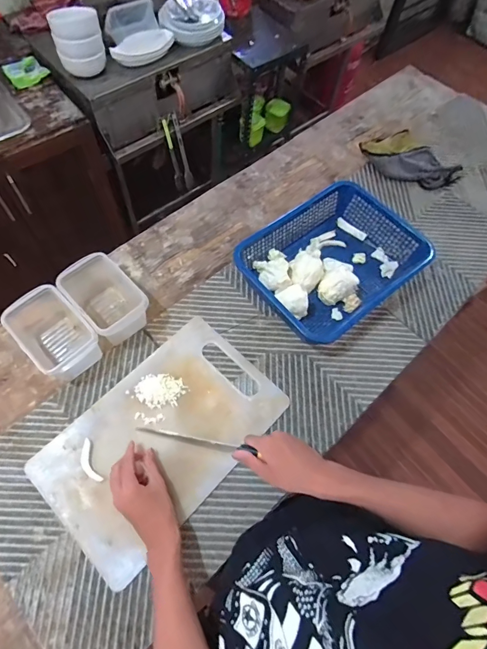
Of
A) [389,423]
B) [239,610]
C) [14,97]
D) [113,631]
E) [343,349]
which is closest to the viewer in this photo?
[239,610]

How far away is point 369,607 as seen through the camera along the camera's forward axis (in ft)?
1.028

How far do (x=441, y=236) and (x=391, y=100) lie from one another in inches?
18.68

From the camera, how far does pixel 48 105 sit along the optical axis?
3.641 ft

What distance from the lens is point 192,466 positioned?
622 mm

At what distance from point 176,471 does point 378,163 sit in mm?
845

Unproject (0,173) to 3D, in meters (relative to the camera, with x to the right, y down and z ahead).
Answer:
(-0.726, -0.449, 1.053)

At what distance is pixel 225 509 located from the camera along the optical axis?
1.948ft

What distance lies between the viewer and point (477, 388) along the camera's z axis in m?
1.797

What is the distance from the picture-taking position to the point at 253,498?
1.988 ft

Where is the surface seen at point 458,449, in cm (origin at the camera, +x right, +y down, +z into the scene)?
(92.4, 54.1, 162.9)

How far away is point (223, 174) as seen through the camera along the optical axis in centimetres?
171.1

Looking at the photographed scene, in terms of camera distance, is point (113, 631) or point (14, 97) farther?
point (14, 97)

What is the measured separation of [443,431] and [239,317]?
1367mm

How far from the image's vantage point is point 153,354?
2.232 feet

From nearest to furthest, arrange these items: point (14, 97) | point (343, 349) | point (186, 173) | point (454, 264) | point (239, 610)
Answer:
point (239, 610) < point (343, 349) < point (454, 264) < point (14, 97) < point (186, 173)

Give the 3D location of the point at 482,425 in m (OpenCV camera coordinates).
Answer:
(1.071, 0.459, 1.708)

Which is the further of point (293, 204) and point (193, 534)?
point (293, 204)

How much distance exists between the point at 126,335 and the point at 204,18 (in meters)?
1.190

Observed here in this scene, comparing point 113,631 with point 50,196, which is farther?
point 50,196

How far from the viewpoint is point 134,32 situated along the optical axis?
1121 millimetres

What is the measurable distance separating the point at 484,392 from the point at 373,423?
604 millimetres

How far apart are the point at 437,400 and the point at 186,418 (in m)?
1.464
